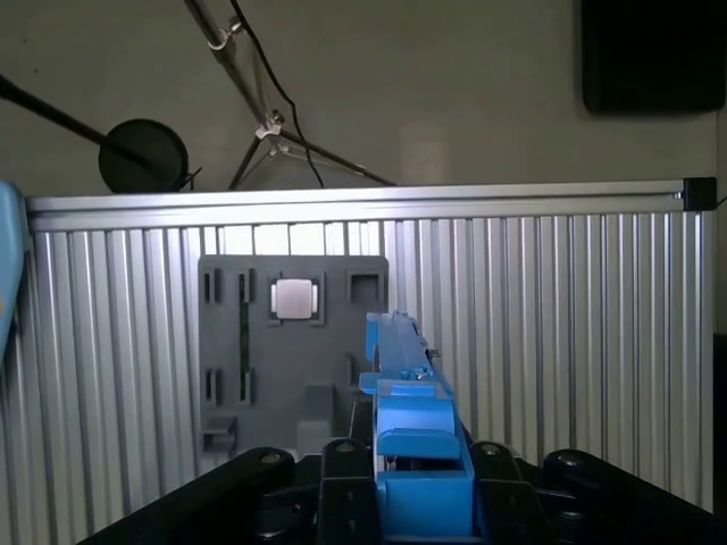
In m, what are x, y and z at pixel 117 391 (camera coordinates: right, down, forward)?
(-0.275, 0.128, 0.488)

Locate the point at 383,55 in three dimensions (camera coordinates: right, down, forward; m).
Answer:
(0.051, -0.645, 1.296)

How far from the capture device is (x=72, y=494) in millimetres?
488

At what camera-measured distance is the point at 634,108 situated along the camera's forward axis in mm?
1316

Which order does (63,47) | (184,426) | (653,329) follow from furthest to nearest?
1. (63,47)
2. (653,329)
3. (184,426)

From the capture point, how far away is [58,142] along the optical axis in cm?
125.9

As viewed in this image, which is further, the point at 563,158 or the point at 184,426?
the point at 563,158

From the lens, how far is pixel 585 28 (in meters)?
1.317

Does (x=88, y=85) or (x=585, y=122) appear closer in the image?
(x=88, y=85)

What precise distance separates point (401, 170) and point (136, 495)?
105.5cm

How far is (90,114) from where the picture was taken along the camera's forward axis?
125.4cm

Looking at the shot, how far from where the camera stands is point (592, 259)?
0.520m

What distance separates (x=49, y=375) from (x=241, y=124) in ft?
3.169

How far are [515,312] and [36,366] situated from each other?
53.6cm

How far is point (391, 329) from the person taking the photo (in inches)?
7.28

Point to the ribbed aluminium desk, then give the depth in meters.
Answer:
[545,342], 0.519 meters

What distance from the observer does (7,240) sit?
431 mm

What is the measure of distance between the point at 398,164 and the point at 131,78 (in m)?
0.798
